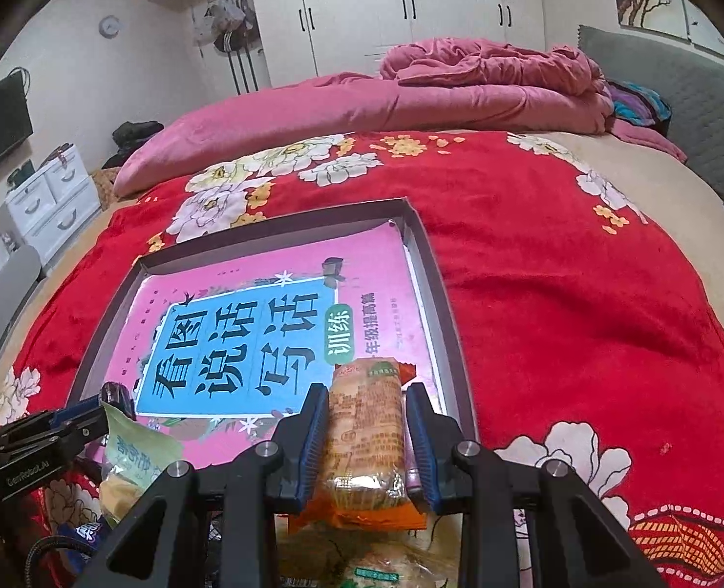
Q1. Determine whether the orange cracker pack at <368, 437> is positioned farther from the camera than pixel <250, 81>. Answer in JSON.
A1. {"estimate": false}

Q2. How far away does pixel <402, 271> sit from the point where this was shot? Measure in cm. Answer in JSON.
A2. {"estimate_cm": 22.5}

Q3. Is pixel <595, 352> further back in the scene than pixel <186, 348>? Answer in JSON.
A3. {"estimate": false}

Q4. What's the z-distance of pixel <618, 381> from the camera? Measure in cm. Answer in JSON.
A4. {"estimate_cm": 13.6}

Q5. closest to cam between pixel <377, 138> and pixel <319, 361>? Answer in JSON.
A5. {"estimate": "pixel <319, 361>"}

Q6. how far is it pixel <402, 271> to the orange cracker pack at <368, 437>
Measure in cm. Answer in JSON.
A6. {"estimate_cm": 14.6}

